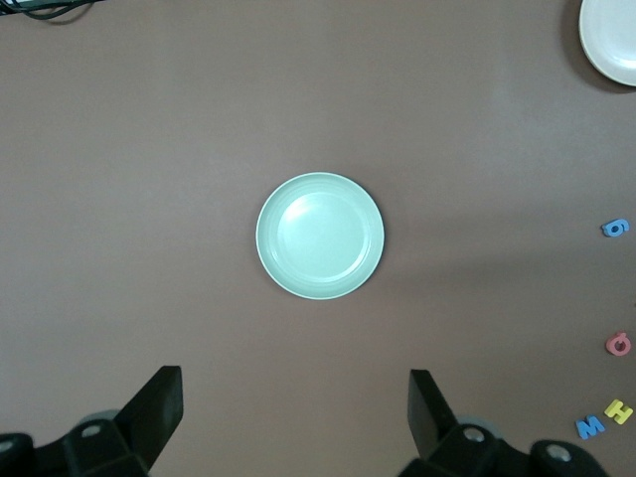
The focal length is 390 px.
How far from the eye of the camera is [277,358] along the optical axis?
2.140ft

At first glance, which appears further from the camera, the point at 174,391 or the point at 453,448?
the point at 174,391

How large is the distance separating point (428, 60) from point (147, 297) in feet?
1.953

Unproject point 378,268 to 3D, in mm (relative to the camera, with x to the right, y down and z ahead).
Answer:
(93, 42, 628)

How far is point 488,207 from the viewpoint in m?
0.609

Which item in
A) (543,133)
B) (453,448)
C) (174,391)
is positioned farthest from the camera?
(543,133)

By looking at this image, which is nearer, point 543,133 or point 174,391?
point 174,391

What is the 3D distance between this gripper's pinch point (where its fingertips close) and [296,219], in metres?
0.466

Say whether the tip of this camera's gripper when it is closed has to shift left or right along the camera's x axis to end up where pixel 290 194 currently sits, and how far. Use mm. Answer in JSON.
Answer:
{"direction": "left", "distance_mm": 38}

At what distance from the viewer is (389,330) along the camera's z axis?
638 millimetres

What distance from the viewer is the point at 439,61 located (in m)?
0.588

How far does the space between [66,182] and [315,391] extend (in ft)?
1.786

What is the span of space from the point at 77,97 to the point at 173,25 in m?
0.196

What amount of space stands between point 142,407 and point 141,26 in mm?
663

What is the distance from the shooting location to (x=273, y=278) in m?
0.610

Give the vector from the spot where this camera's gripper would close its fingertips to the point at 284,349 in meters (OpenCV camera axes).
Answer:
(-0.051, 0.118, 0.486)

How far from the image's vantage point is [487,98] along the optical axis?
1.939 ft

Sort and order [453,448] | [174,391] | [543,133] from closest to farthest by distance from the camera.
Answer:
[453,448] < [174,391] < [543,133]

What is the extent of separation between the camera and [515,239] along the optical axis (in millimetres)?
613

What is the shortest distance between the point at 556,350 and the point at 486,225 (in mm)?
241

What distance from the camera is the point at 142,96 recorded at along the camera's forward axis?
61.3 cm

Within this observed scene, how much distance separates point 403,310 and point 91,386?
55.9 cm

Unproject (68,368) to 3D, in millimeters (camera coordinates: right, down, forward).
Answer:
(-444, 220, 670)

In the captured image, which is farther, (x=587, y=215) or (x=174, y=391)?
(x=587, y=215)

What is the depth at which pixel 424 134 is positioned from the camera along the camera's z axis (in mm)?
601

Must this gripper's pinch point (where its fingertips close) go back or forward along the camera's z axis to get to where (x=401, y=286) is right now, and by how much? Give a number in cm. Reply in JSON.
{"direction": "forward", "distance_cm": 46.5}

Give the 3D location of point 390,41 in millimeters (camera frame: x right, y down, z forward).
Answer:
(106, -309, 588)
